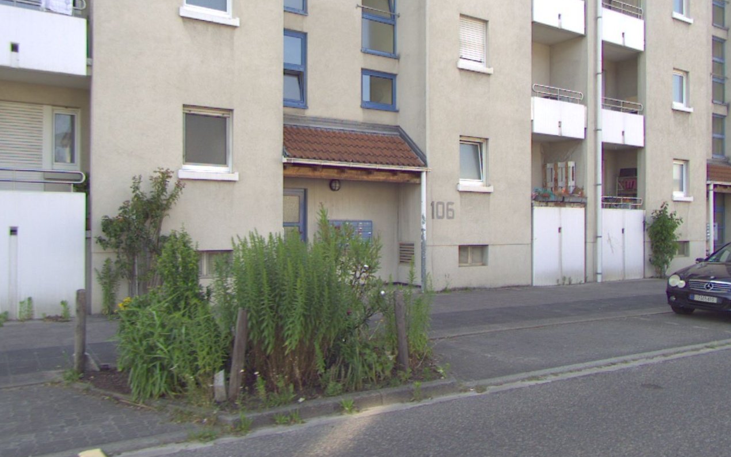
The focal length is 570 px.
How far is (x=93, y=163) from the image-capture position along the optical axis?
884 cm

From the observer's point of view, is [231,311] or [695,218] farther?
[695,218]

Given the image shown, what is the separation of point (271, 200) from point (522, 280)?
7.40 meters

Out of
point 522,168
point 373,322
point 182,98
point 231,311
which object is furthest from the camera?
point 522,168

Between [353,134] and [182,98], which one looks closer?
[182,98]

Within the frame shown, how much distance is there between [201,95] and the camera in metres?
9.87

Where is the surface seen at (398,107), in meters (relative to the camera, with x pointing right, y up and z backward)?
(0.74, 2.76, -13.57)

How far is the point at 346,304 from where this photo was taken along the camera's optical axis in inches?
213

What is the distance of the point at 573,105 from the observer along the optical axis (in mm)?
16113

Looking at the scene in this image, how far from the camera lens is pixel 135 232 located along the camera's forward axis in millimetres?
8882

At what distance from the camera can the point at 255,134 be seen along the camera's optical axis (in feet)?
34.6

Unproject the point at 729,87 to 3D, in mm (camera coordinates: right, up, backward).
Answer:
(13567, 5085, -22719)

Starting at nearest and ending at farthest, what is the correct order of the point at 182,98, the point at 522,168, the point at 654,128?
the point at 182,98
the point at 522,168
the point at 654,128

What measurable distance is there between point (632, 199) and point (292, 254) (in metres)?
15.5

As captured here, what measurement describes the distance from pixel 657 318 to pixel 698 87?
13.0 metres

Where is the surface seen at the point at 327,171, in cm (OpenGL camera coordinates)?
(-80, 114, -1160)

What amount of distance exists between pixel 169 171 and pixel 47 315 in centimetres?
297

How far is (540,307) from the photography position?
10862 mm

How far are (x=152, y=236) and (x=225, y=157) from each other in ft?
6.54

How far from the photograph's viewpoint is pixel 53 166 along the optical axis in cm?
965

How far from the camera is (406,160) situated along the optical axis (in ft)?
41.7

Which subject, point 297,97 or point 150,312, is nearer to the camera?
point 150,312

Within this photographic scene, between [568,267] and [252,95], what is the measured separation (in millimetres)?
10033
